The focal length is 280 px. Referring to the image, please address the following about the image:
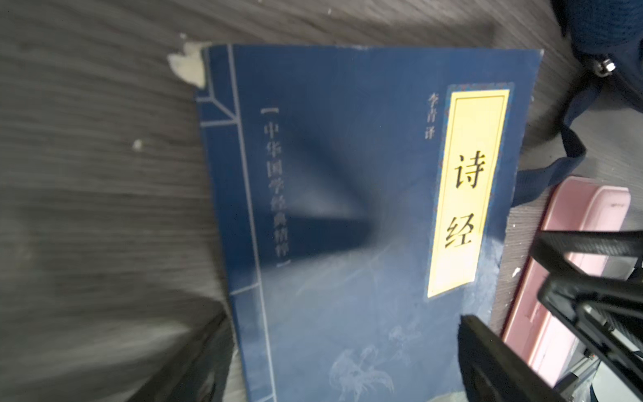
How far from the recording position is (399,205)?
0.099m

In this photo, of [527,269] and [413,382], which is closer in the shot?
[413,382]

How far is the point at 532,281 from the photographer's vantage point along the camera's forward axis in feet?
0.703

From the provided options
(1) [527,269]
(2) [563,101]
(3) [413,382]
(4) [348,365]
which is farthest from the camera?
(1) [527,269]

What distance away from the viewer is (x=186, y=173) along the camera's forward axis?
0.249 ft

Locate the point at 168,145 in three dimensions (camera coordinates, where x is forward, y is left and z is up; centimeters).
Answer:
(7.2, 3.9, 1.4)

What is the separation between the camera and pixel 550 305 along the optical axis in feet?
0.370

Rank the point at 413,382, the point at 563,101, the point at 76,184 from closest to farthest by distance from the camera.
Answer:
the point at 76,184
the point at 413,382
the point at 563,101

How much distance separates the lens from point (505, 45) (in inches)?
4.74

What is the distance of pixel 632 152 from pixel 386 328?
1.199 ft

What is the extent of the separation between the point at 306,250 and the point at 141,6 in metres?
0.071

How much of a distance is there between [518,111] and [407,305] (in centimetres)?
8.8

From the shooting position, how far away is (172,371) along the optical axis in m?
0.078

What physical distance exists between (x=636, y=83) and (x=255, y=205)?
0.219 m

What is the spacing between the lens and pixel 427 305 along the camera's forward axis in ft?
0.410

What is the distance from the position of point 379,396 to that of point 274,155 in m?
0.119

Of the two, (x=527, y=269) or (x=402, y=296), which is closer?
(x=402, y=296)

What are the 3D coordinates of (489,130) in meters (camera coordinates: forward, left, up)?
(0.103, -0.066, 0.026)

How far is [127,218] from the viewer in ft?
0.240

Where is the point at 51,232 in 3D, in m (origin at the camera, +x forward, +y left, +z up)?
(0.067, 0.061, -0.006)

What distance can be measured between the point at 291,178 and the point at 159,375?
5.9 centimetres

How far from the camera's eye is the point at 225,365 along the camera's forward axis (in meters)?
0.097
